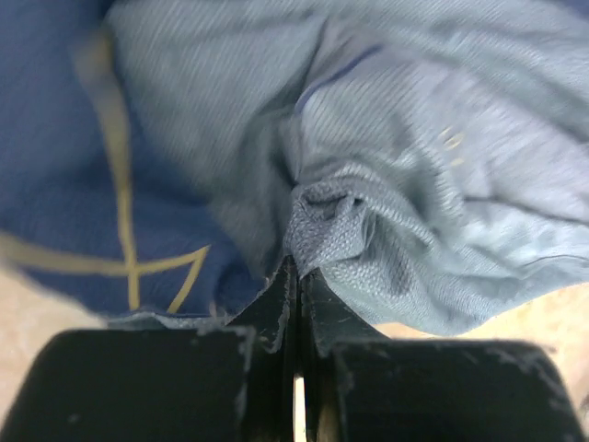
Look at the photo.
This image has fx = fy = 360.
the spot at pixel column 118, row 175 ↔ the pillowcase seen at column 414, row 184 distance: 154 mm
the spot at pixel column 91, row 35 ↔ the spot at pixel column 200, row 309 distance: 138 mm
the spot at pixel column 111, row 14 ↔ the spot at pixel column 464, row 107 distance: 180 mm
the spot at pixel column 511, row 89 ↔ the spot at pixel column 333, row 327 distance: 206 mm
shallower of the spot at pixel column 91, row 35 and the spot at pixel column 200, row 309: the spot at pixel column 91, row 35
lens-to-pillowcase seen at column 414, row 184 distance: 198 mm
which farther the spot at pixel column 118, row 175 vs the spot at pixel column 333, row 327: the spot at pixel column 118, row 175
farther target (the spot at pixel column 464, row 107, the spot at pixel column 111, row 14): the spot at pixel column 464, row 107
